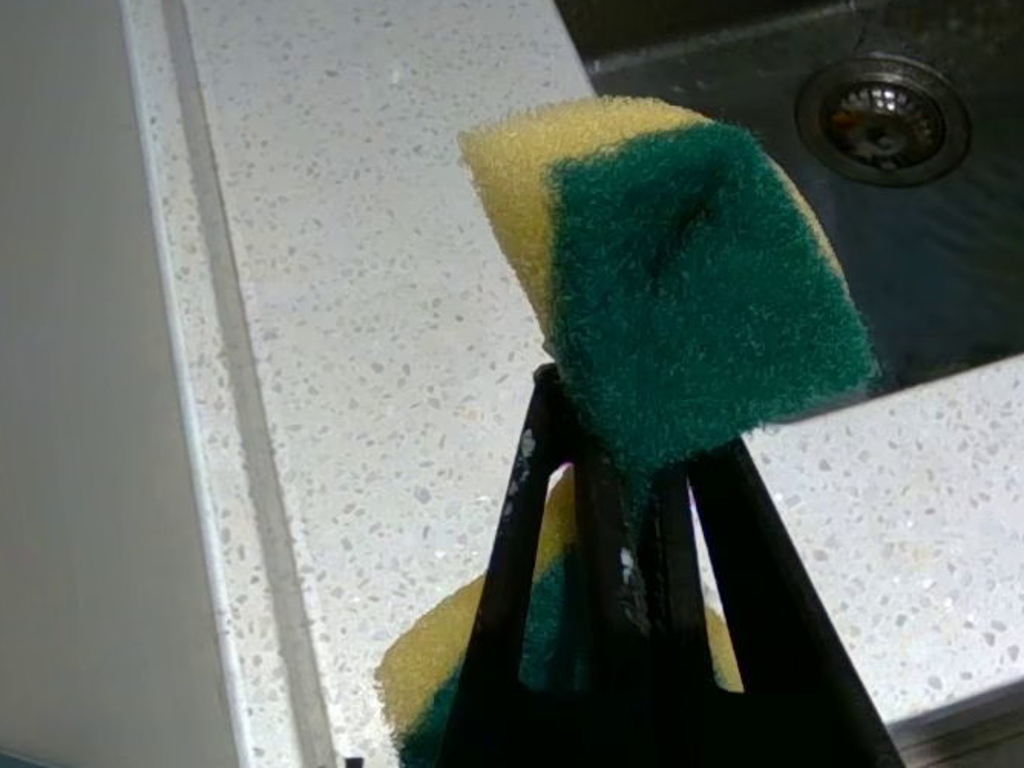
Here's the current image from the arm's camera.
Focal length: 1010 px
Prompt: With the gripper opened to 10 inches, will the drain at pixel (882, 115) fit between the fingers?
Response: Yes

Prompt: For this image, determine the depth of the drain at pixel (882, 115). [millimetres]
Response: 695

